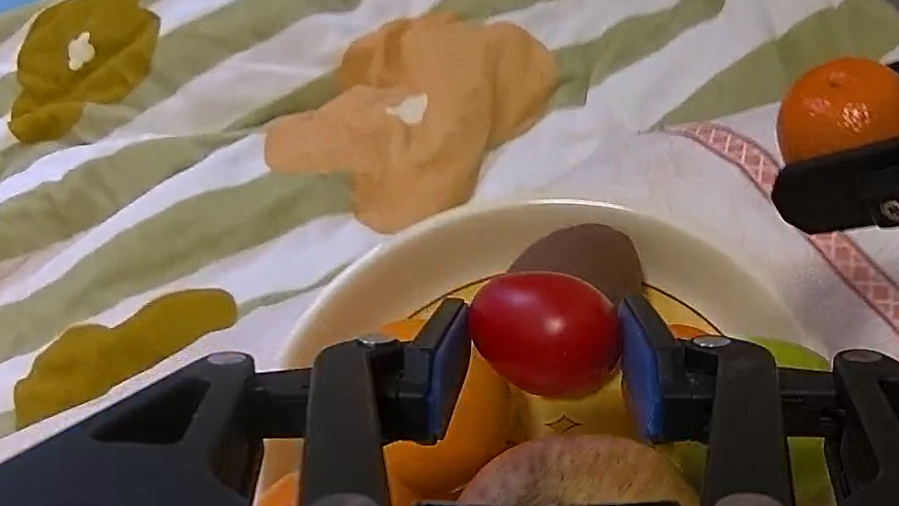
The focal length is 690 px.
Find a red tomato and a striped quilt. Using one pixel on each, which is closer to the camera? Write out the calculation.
Red tomato: at (545, 328), depth ≈ 13.6 cm
Striped quilt: at (132, 171), depth ≈ 60.3 cm
Comparison: 13.6 < 60.3
Closer to the camera: red tomato
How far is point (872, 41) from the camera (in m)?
0.580
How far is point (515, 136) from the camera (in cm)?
60.4
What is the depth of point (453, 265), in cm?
26.6
